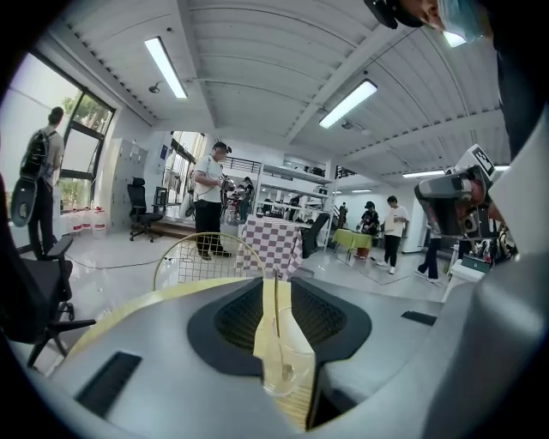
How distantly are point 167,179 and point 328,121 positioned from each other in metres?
5.492

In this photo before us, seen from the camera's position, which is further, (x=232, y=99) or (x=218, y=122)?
(x=218, y=122)

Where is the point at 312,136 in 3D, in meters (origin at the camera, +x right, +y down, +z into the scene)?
(1.033, -2.274, 3.262)

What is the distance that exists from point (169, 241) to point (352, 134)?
4.855 m

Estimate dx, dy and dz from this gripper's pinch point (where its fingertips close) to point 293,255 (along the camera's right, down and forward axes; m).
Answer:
(0.207, 0.428, 1.425)

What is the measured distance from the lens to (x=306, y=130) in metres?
3.022

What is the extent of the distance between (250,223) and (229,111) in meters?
2.891

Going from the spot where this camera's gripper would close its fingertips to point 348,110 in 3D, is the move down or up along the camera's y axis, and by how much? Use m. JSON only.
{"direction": "up", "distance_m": 1.719}

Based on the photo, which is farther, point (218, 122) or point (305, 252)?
point (218, 122)

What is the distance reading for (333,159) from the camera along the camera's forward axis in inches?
156.00

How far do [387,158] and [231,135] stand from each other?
4.812m

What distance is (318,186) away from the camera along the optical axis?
3.657m

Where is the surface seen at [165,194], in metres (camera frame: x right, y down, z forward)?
(-3.745, -0.760, 3.546)

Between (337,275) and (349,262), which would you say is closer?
(337,275)

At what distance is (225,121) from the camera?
9.444ft

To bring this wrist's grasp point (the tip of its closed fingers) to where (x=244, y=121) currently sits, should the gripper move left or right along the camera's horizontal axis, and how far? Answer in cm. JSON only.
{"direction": "left", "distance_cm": 82.7}

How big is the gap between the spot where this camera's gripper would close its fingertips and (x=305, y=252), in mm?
1664

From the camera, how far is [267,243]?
147.3cm

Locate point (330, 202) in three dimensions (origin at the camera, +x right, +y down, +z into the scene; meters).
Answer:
(1.667, -0.427, 3.778)

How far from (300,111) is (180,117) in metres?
3.189

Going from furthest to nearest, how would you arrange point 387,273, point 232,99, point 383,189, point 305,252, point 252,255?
point 383,189 > point 387,273 > point 232,99 > point 305,252 > point 252,255

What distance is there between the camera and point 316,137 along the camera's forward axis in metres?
3.255

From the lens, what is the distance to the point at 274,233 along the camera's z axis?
147.3 cm

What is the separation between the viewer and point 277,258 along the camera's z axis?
4.996 feet

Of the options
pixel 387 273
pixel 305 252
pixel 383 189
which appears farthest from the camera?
pixel 383 189

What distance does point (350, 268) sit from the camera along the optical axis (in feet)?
8.242

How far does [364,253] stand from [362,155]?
2.891 meters
